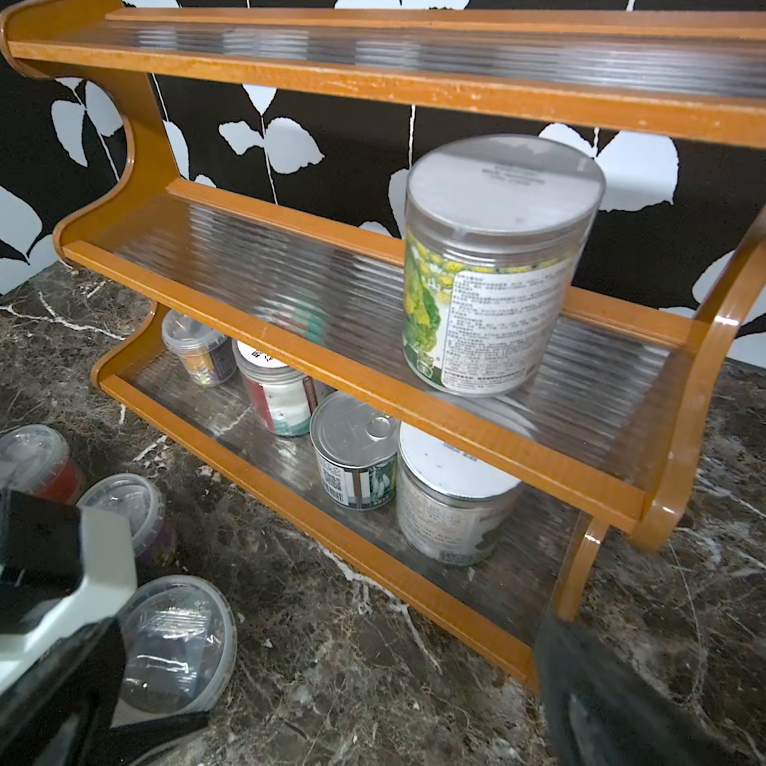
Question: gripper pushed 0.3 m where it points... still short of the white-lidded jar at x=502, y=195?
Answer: No

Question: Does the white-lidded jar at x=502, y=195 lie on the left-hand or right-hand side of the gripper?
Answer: right

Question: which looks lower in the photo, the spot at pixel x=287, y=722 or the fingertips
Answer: The spot at pixel x=287, y=722

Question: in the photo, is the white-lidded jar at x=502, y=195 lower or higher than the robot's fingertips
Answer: Higher

